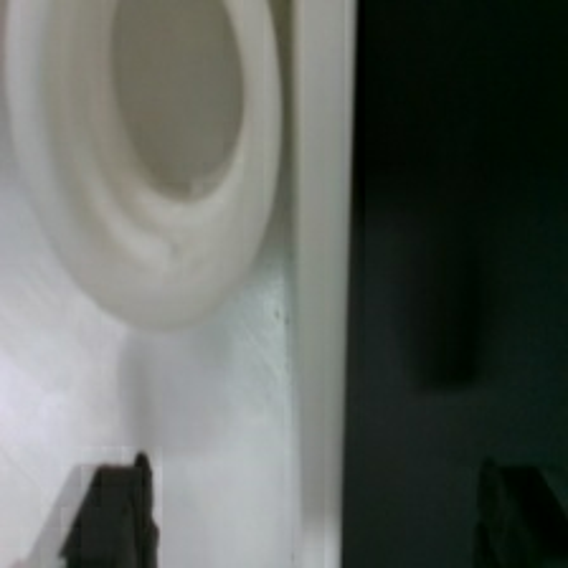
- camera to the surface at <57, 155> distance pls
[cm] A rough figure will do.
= 8
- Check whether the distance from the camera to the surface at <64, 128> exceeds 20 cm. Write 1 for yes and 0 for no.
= 0
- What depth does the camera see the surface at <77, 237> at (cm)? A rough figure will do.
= 8
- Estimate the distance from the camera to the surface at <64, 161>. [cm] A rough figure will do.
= 8
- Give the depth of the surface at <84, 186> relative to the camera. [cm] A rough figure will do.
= 8
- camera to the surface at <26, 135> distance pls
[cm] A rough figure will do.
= 8
